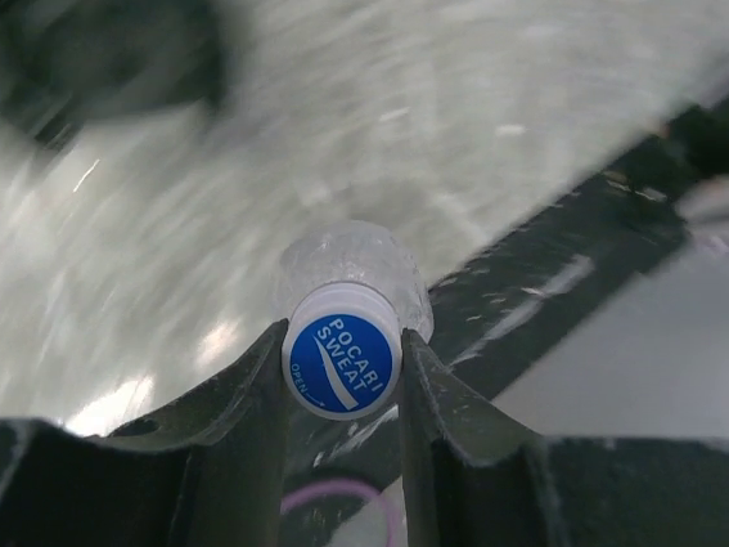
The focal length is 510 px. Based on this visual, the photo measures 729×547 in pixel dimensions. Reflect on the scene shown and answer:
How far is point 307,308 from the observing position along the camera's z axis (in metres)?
0.125

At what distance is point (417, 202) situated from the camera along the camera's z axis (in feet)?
1.318

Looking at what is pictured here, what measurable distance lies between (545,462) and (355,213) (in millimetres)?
359

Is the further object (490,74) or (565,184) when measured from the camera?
(565,184)

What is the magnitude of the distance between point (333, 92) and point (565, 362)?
315 mm

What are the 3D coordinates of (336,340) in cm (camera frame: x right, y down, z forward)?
(-0.7, 1.6, 12.2)

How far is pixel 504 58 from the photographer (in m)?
0.412

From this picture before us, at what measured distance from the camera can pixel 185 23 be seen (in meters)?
0.328

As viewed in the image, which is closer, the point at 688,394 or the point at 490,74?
the point at 490,74

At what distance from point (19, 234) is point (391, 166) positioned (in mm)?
257

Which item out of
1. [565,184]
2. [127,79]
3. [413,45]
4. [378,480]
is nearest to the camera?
[127,79]

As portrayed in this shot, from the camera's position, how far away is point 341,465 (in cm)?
40.2

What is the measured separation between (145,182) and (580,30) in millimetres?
379

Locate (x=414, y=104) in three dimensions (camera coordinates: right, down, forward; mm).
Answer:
(39, -131, 392)

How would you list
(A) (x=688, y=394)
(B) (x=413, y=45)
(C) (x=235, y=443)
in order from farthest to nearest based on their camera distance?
(A) (x=688, y=394)
(B) (x=413, y=45)
(C) (x=235, y=443)

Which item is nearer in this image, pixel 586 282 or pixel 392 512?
pixel 392 512

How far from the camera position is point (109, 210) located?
33.2 cm

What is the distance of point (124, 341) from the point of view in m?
0.344

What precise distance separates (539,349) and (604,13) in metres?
0.304

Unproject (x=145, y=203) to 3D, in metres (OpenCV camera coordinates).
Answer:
(-0.147, -0.047, 0.339)

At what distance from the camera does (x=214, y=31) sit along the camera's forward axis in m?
0.339

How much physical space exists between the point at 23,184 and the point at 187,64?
128 mm

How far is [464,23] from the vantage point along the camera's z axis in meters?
0.398
